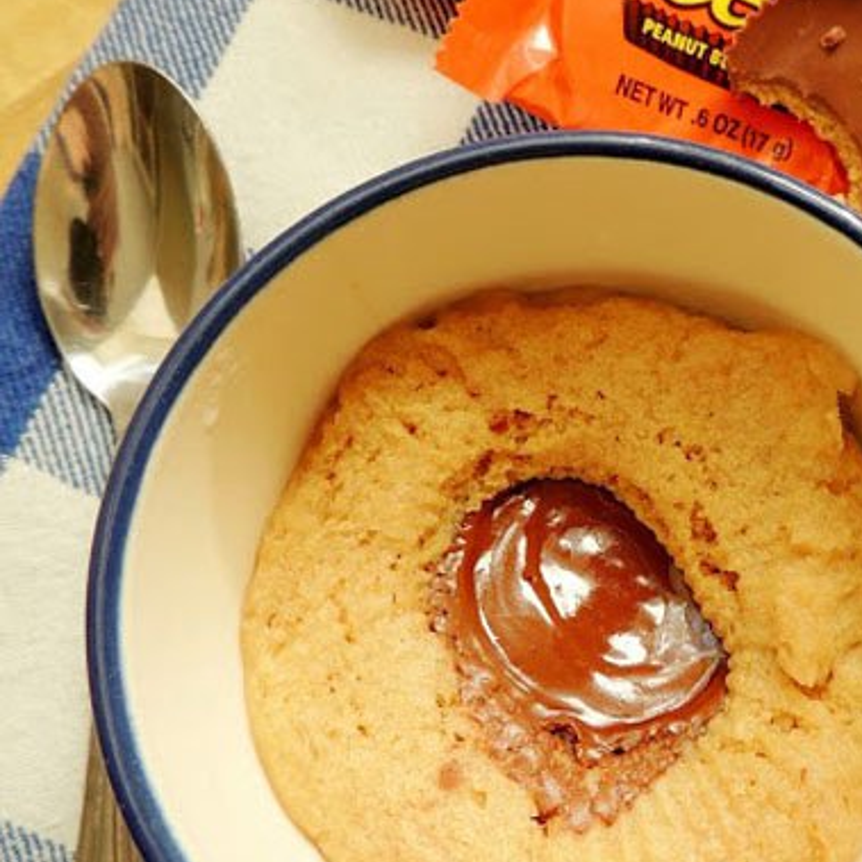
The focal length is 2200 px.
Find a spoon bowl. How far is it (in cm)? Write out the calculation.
Location: (130, 226)
Edges: (117, 421), (139, 67)
Size in the image = sqrt((139 - 117)**2 + (421 - 67)**2) = 355 px
True size ~ 4.9 cm
Depth = focal length * true size / size in the image = 2200 * 4.9 / 355 = 30.4 cm
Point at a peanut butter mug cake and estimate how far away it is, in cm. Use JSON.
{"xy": [583, 628], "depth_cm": 29.1}
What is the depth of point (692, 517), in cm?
28.5
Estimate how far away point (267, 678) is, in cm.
27.6
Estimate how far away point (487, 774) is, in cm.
27.8
